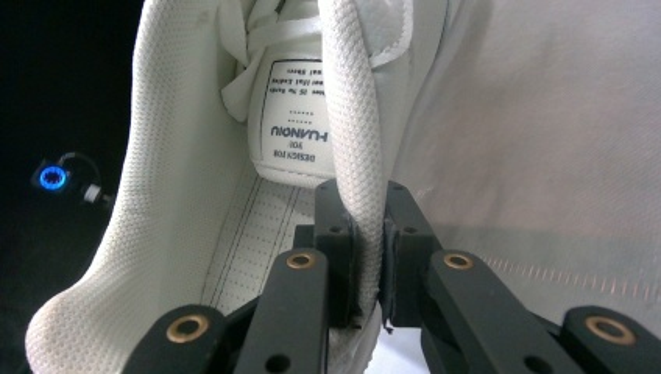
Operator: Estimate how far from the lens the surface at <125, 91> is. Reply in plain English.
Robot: The camera depth at the surface at <125, 91> is 103.9 centimetres.
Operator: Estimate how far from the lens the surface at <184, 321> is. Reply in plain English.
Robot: The camera depth at the surface at <184, 321> is 5.8 centimetres.
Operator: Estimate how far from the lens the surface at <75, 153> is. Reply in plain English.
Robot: The camera depth at the surface at <75, 153> is 96.2 centimetres.
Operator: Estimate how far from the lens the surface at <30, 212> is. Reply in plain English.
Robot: The camera depth at the surface at <30, 212> is 93.9 centimetres.
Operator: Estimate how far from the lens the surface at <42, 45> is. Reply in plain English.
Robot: The camera depth at the surface at <42, 45> is 93.3 centimetres.
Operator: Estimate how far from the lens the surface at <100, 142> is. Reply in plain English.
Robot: The camera depth at the surface at <100, 142> is 100.8 centimetres.
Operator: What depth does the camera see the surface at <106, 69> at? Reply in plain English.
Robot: The z-distance from the camera to the surface at <106, 69> is 101.2 centimetres.
